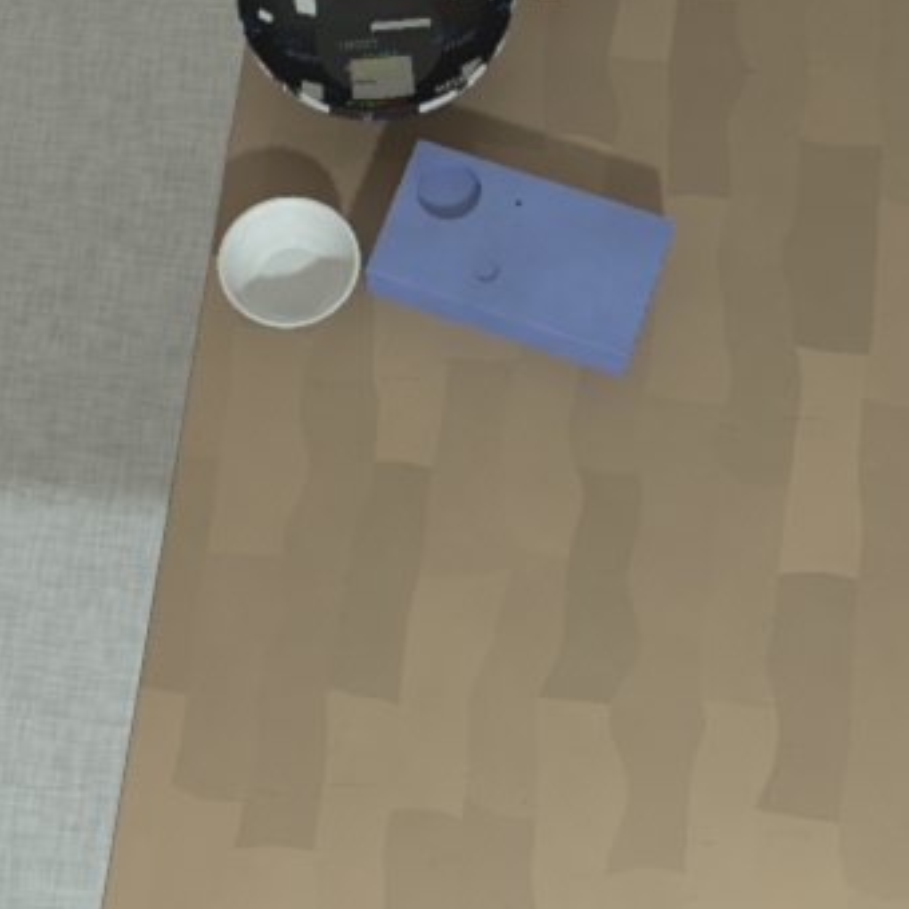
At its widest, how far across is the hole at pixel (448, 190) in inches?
1.8
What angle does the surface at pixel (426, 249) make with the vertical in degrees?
90
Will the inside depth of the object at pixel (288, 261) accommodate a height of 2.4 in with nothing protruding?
No.
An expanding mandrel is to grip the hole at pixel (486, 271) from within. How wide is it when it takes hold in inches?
0.7
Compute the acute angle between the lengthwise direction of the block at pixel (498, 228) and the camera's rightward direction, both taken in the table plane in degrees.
20
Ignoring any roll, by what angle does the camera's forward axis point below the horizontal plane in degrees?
73
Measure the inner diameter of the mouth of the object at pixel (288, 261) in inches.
3.6
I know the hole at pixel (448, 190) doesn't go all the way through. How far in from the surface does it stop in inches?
0.4
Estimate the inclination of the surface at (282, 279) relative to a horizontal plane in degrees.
0
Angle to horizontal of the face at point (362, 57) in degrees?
0
